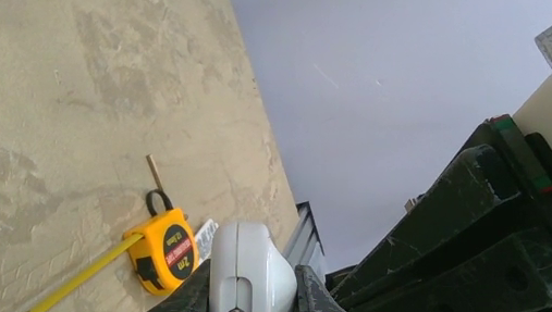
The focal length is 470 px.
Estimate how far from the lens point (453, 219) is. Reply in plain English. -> 15.6 centimeters from the camera.
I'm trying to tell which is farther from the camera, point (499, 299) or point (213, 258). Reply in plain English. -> Point (499, 299), it's more distant.
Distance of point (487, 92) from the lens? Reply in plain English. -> 68.0 centimeters from the camera.
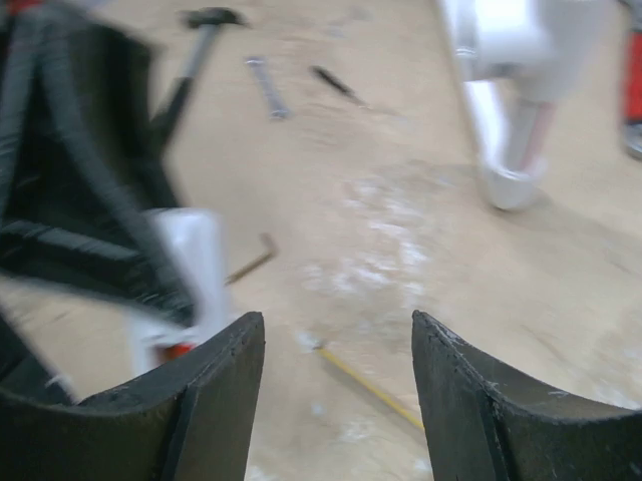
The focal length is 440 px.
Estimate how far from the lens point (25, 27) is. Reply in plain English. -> 14.1 centimeters from the camera.
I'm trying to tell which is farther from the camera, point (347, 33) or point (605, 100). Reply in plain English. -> Point (347, 33), it's more distant.
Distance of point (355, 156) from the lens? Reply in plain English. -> 38.2 centimeters from the camera.
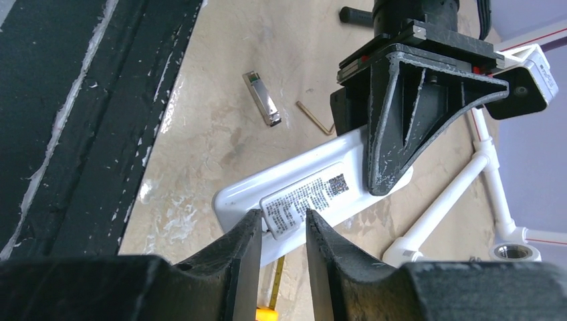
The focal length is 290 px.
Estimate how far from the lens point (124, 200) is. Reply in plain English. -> 22.1 centimeters from the camera.
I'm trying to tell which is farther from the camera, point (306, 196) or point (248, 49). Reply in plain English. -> Point (248, 49), it's more distant.
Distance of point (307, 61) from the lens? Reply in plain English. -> 34.2 centimeters from the camera.
